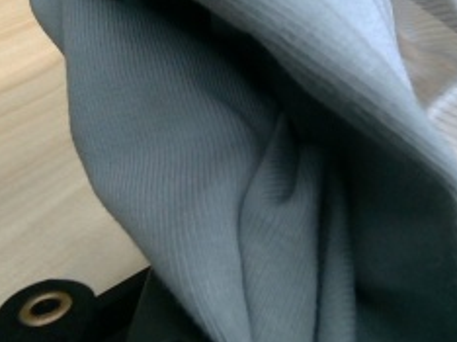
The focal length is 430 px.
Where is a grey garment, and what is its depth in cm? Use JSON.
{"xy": [286, 190], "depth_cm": 7.5}
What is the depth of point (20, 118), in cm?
23.7
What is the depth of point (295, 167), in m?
0.079
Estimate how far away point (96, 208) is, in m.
0.223
